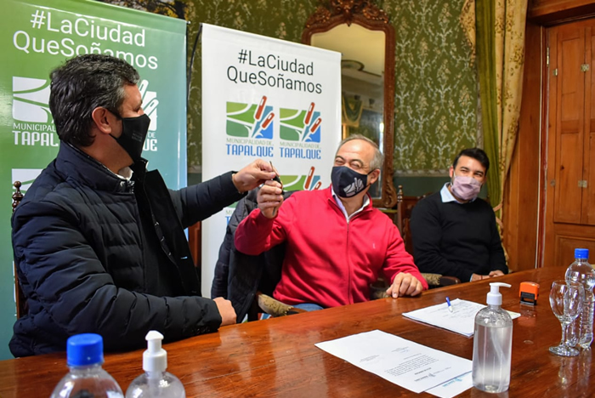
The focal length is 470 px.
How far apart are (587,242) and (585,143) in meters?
0.80

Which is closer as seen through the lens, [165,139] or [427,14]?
[165,139]

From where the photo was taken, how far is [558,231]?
13.2 ft

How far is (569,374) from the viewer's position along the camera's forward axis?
1.04m

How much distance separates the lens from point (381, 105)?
470cm

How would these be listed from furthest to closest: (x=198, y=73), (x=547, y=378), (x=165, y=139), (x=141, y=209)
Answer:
(x=198, y=73), (x=165, y=139), (x=141, y=209), (x=547, y=378)

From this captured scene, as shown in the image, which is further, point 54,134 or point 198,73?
point 198,73

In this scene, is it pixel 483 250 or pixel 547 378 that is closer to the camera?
pixel 547 378

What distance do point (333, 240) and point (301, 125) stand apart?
49.9 inches

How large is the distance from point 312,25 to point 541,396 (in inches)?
172

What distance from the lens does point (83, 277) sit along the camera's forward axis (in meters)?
1.12

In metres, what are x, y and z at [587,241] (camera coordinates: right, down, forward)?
(2.33, 0.34, 3.78)

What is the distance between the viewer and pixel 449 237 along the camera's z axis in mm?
2752

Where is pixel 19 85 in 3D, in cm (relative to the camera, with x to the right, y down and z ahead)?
(-130, -53, 221)

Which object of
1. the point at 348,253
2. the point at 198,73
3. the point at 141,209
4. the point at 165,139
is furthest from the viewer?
the point at 198,73

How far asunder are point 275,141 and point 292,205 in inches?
37.6

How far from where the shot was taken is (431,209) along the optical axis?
2791mm

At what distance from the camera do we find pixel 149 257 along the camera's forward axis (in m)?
1.42

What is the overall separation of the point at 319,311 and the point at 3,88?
1801 mm

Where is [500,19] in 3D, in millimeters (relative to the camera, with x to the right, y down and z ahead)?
(1656, -1469, 3844)

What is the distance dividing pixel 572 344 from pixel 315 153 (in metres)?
2.21

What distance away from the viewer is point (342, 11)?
4652 mm

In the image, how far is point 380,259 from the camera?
6.86 feet
